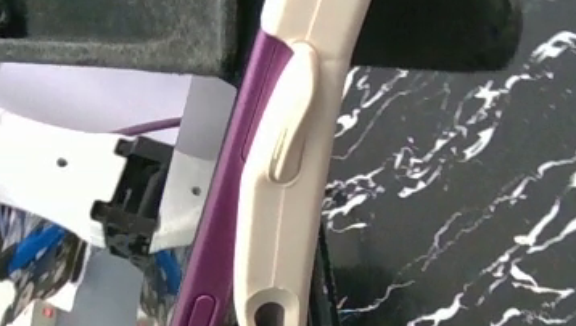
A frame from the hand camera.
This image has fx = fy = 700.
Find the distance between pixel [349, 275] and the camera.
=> 0.475 metres
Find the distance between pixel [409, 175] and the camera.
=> 0.482 metres
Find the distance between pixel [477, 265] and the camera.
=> 0.393 metres
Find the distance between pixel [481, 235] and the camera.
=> 0.403 metres
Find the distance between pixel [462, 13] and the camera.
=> 0.135 metres
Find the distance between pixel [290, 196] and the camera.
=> 0.095 metres
